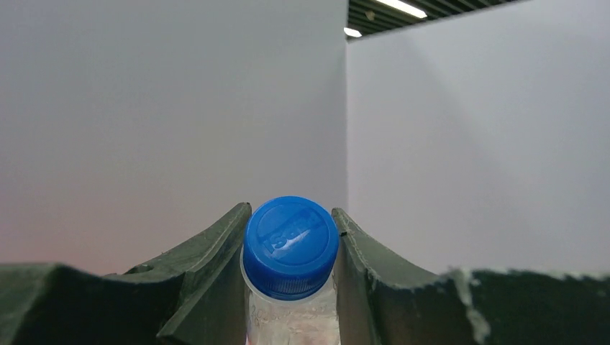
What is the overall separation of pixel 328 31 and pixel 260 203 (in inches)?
23.17

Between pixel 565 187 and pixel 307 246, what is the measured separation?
2.604 ft

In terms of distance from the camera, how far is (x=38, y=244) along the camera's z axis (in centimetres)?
57.3

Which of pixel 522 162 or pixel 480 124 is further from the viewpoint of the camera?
pixel 480 124

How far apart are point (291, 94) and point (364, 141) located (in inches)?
11.73

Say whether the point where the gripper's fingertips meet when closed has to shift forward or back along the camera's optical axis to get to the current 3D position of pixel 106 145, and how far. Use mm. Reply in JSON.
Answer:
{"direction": "forward", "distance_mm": 474}

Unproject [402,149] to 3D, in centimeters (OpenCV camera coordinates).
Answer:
(29.9, -8.2, 93.8)

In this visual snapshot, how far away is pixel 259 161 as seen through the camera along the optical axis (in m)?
0.867

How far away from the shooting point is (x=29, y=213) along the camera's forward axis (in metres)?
0.560

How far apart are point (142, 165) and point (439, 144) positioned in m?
0.750

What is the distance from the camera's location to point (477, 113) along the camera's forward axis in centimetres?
77.9

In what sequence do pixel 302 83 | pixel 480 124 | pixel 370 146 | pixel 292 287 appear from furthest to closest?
pixel 370 146 > pixel 302 83 > pixel 480 124 > pixel 292 287

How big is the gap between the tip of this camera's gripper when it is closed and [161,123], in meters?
0.633

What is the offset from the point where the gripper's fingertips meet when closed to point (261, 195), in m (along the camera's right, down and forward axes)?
(-0.113, 0.036, 0.735)

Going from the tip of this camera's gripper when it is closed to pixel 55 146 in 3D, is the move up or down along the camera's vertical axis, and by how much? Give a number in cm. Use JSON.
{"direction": "up", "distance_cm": 7.3}

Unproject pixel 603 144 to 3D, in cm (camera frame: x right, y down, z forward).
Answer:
(59.8, -6.3, 61.2)

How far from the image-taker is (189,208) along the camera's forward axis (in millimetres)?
753

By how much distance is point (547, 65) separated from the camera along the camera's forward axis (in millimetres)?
668

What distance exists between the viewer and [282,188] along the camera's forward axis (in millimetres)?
933

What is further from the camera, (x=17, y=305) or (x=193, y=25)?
(x=193, y=25)

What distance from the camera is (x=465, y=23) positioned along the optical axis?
784 millimetres

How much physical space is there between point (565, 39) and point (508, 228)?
16.84 inches

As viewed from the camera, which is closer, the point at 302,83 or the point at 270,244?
the point at 270,244

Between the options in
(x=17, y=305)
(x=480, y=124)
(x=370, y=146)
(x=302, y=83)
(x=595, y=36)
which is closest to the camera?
(x=17, y=305)

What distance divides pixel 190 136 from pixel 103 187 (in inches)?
8.33

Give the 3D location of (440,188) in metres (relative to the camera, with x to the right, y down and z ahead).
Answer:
(0.380, 0.034, 0.858)

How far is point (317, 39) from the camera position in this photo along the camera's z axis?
0.964 m
